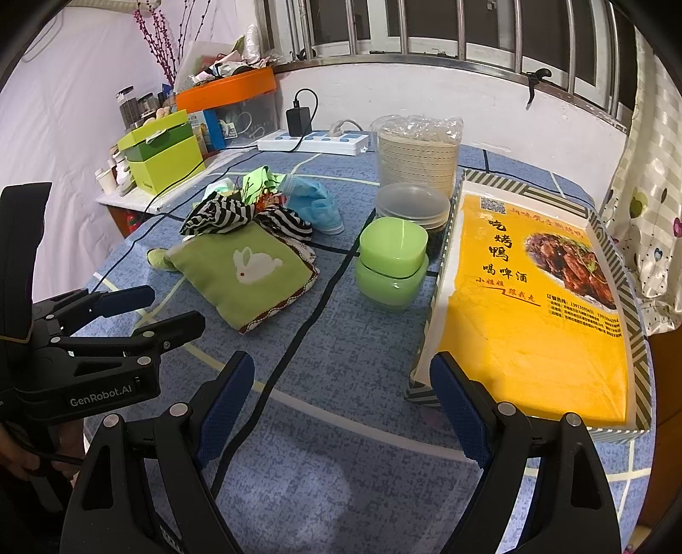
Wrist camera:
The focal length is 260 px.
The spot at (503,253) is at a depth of 24 centimeters.
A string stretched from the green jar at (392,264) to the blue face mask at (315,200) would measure 13 centimeters.
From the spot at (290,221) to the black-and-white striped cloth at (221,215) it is 7 centimeters.
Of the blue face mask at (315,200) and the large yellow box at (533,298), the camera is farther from the blue face mask.
